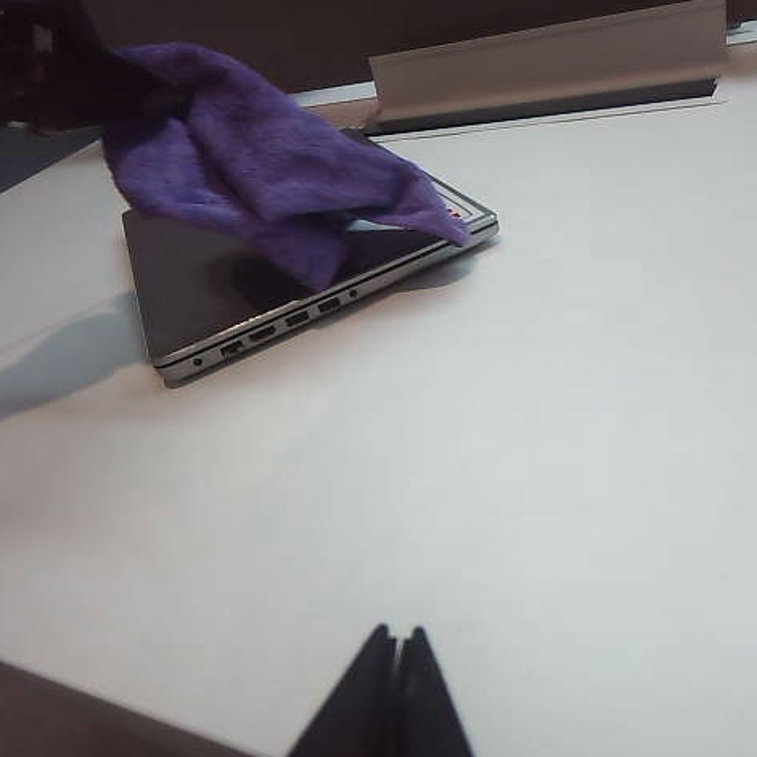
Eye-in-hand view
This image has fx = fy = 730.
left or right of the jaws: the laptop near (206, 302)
Looks like left.
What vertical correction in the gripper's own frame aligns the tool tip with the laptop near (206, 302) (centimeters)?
It's 12.4cm down.
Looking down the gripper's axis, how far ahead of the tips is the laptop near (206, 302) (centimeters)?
About 35.4cm, forward only.
